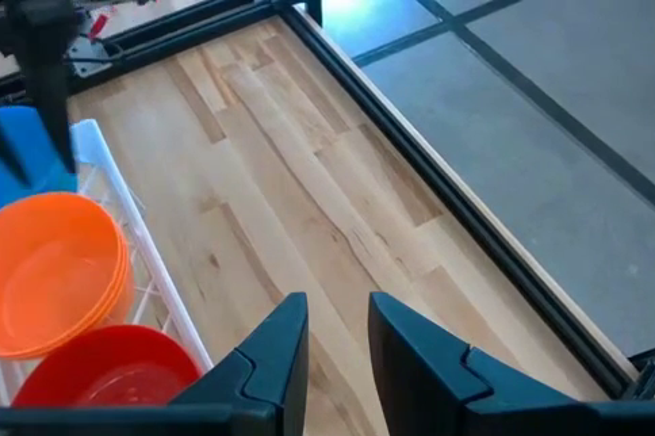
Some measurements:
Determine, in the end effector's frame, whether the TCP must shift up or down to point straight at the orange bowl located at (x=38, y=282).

In the gripper frame, pointing straight at the orange bowl located at (x=38, y=282) requires the gripper to move down.

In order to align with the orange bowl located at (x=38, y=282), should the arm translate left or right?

In the photo, the orange bowl located at (x=38, y=282) is found to the left of the gripper.

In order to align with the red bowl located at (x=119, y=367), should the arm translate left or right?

In the photo, the red bowl located at (x=119, y=367) is found to the left of the gripper.

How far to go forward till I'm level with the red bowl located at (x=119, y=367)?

Looking down the gripper's axis, the fingertips are behind the red bowl located at (x=119, y=367) by 0.152 m.

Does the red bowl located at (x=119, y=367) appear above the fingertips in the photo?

No.

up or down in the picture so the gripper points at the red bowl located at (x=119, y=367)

To face the red bowl located at (x=119, y=367) head-on, the arm should shift in its camera frame down.

